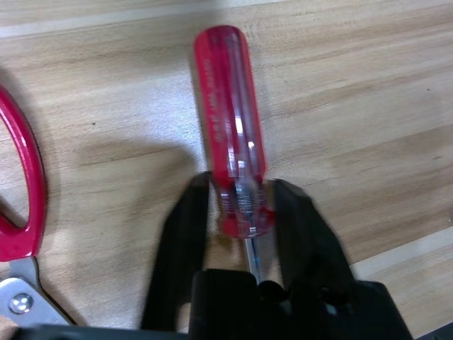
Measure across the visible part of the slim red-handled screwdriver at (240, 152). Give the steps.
Real size ≈ 2.0 cm
Edge pixels: (212, 157), (263, 149)
Size in the image = √((263 − 212)² + (157 − 149)²) = 52 px
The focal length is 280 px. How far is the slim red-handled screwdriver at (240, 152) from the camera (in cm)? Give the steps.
Depth = focal length × real size / size in the image = 280 × 2.0 / 52 = 10.8 cm
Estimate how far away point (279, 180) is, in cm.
11.5
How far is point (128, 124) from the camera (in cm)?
11.6
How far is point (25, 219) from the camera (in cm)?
11.0
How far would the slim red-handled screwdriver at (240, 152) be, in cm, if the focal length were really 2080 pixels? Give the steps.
Depth = focal length × real size / size in the image = 2080 × 2.0 / 52 = 80.0 cm
